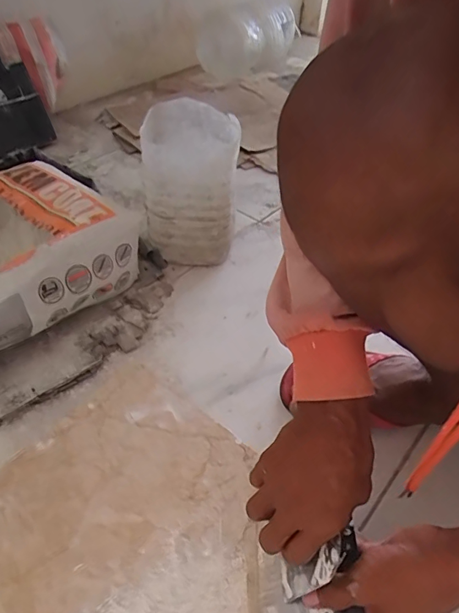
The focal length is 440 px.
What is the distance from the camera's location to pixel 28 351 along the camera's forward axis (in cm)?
55.2

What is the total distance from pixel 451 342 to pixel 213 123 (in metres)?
0.53

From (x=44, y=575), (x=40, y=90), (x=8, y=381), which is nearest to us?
(x=44, y=575)

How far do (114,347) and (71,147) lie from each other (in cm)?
56.4

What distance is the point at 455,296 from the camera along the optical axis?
21.8 cm

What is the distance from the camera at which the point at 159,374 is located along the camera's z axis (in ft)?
1.78

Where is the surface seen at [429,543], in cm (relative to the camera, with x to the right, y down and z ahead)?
(14.6, 17.3, 32.3)

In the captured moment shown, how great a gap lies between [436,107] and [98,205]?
1.671ft

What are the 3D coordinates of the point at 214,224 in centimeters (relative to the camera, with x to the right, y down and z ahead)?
(-2.2, -11.7, 63.0)

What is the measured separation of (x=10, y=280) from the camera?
1.559 ft

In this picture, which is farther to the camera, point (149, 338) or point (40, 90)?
point (40, 90)

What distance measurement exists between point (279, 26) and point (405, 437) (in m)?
1.22

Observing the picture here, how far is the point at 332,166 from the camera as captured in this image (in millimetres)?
170

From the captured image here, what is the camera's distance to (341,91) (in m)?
0.17

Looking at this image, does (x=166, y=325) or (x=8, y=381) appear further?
(x=166, y=325)

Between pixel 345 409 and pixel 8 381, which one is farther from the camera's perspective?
pixel 8 381

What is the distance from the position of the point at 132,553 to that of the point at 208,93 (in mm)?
1082

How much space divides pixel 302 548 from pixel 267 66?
132.0cm

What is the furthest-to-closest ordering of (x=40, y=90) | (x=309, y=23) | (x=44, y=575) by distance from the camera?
(x=309, y=23) > (x=40, y=90) > (x=44, y=575)

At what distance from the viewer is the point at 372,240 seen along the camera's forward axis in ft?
0.59

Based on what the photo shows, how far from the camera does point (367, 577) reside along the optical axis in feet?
1.04

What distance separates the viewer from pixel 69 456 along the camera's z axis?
0.46 m

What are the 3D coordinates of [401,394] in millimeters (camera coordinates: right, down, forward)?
(186, 95, 476)
